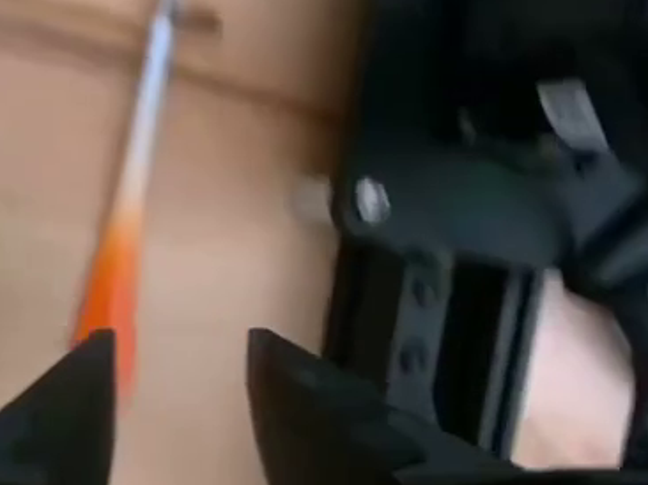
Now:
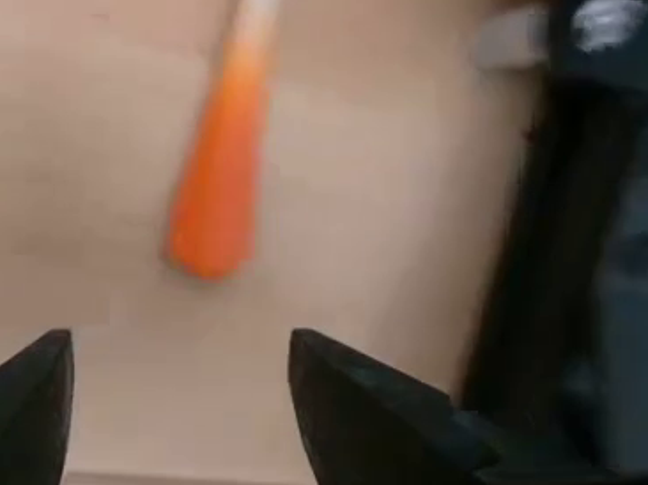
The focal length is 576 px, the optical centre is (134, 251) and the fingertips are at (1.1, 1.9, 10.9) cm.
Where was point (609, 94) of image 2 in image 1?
[381, 248]
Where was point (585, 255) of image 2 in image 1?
[379, 356]
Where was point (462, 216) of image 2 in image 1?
[292, 332]
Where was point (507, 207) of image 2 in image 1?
[324, 323]
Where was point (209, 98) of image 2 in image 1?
[96, 257]
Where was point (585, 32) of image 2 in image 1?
[360, 205]
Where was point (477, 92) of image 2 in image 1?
[296, 238]
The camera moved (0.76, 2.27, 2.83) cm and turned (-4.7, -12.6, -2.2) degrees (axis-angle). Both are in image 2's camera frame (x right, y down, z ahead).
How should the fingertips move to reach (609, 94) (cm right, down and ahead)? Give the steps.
In image 1: (381, 248)
Lens distortion: small
Corrected for the turn = (381, 248) rotated by (4.7, 12.6, 2.2) degrees = (552, 210)
Disparity in y = 210 - 94 = 116 px
Pixels from centre = 210 - 251 = -41 px
Depth = (focal length * move down - pixels from centre * move ahead) / disparity = (576 * 2.27 - (-41) * 2.83) / 116 = (1307.52 - (-116.03)) / 116 = 1423.55 / 116 = 12.3 cm
Right of the camera: about 10.3 cm
Down from the camera: about -3.4 cm
From the fingertips = (right, down, depth) - fingertips = (10.3, -3.4, 12.3) - (1.1, 1.9, 10.9) = (9.2, -5.3, 1.4) cm
If I closed now, would that point be between the fingertips? no
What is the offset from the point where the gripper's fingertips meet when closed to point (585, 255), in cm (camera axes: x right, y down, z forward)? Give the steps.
In image 1: (379, 356)
Lens distortion: small
Corrected for the turn = (379, 356) rotated by (4.7, 12.6, 2.2) degrees = (538, 331)
Disparity in y = 331 - 255 = 76 px
Pixels from centre = 331 - 251 = 80 px
Depth = (focal length * move down - pixels from centre * move ahead) / disparity = (576 * 2.27 - 80 * 2.83) / 76 = (1307.52 - 226.4) / 76 = 1081.12 / 76 = 14.2 cm
Right of the camera: about 11.3 cm
Down from the camera: about 0.1 cm
From the fingertips = (right, down, depth) - fingertips = (11.3, 0.1, 14.2) - (1.1, 1.9, 10.9) = (10.2, -1.8, 3.3) cm
If I closed now, would that point be between the fingertips? no
